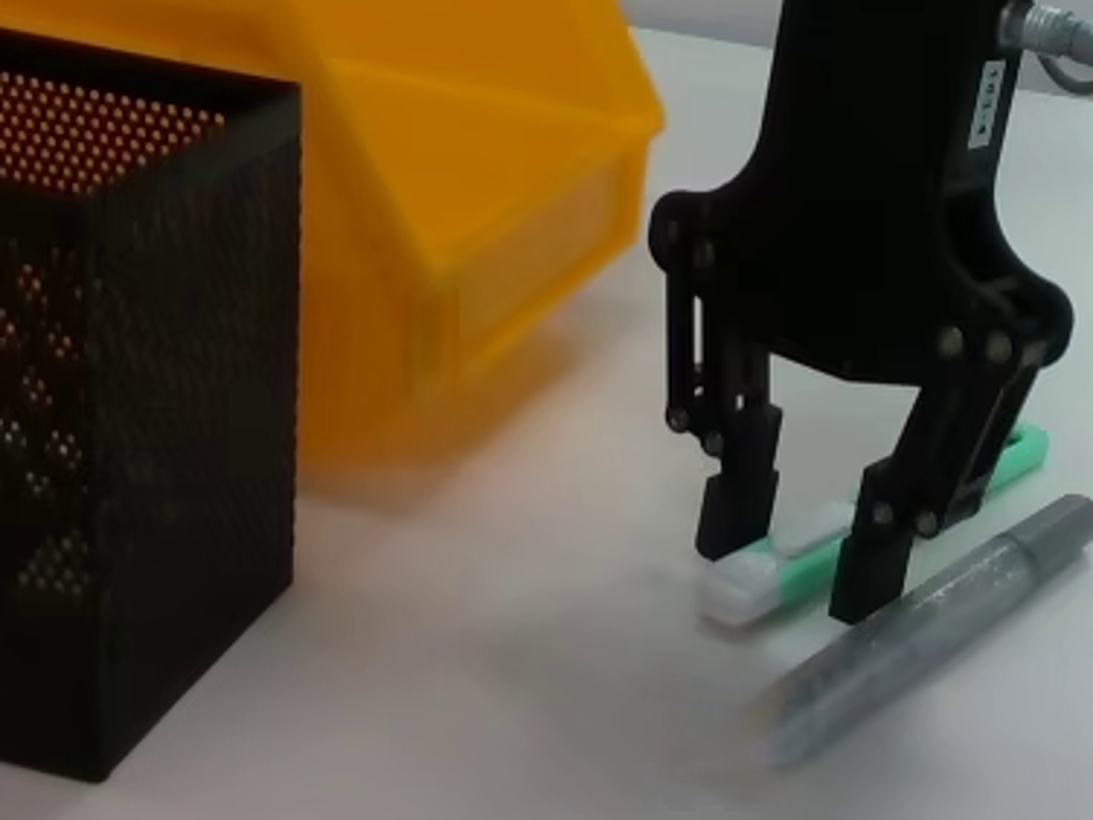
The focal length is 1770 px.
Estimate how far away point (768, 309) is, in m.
0.329
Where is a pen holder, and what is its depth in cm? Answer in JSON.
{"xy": [77, 391], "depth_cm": 28.2}
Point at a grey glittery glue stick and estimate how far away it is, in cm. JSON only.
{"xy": [934, 638], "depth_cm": 36.4}
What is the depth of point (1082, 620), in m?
0.392
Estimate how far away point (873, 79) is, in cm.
30.5
